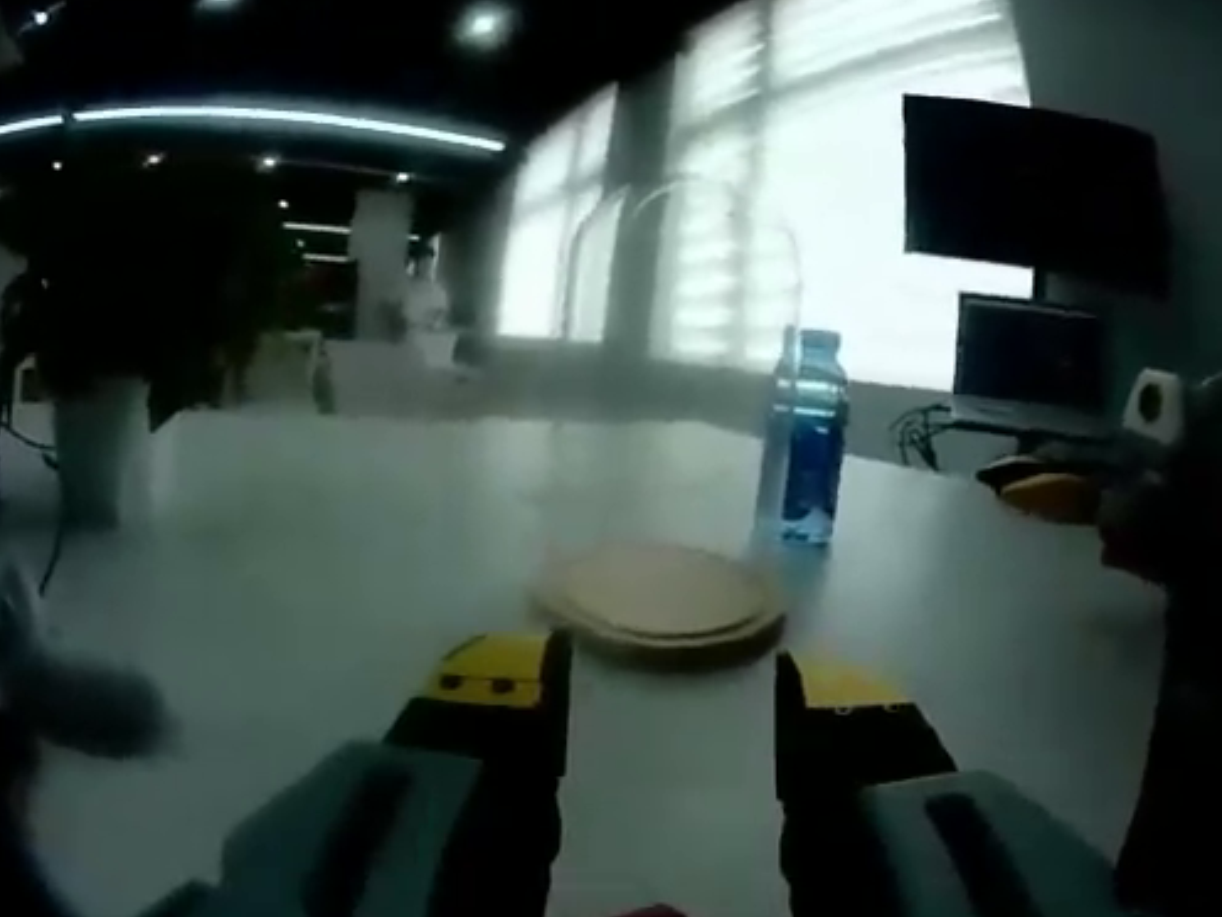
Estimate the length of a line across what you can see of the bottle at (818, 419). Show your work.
Actual size: about 21.2 cm
Opposite edges: (805, 543), (828, 330)
Apparent size = sqrt((828 - 805)^2 + (543 - 330)^2) = 214 px
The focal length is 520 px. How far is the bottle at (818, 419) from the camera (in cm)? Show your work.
Depth = focal length * actual size / apparent size = 520 * 21.2 / 214 = 51.5 cm
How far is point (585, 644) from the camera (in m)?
0.29
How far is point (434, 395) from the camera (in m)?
1.50
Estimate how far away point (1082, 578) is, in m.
0.40
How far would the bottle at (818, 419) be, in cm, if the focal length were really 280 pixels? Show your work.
Depth = focal length * actual size / apparent size = 280 * 21.2 / 214 = 27.7 cm
